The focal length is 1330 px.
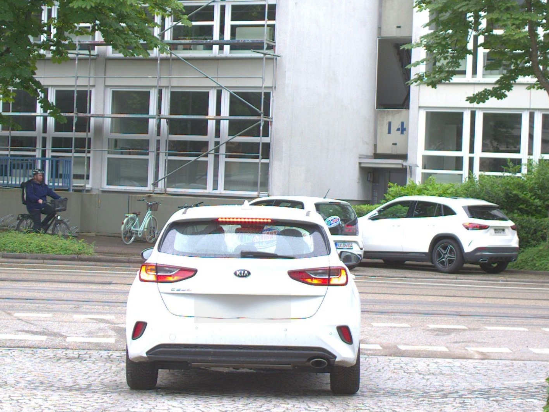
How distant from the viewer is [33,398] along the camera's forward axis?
945 centimetres

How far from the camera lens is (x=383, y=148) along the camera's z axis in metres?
42.5

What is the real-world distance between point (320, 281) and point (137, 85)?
28.4 meters

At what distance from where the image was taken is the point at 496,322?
16.9m

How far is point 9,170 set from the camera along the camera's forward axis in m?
37.9

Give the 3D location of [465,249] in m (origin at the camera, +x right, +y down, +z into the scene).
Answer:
(3.97, 0.89, 27.68)

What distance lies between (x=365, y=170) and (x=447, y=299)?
21.3 meters

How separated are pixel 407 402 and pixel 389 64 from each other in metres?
33.0

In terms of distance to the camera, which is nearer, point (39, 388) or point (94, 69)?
point (39, 388)

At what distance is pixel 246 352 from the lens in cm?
967

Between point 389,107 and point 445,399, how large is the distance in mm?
36864

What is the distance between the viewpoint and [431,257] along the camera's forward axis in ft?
91.3

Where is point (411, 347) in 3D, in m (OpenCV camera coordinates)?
(1.49, 1.52, 14.44)

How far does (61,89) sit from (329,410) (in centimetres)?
2980

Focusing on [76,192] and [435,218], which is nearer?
[435,218]

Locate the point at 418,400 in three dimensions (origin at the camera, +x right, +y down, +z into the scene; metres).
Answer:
(1.10, 1.48, 10.20)

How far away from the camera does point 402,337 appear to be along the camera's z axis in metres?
15.0

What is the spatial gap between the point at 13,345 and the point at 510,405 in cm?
564

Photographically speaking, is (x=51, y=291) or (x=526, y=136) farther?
(x=526, y=136)

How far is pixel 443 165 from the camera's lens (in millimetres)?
43049

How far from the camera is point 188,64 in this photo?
3665cm

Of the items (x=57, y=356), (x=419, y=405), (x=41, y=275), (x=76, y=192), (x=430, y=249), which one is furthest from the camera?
(x=76, y=192)

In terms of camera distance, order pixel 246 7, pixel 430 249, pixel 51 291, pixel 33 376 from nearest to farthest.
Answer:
pixel 33 376 < pixel 51 291 < pixel 430 249 < pixel 246 7
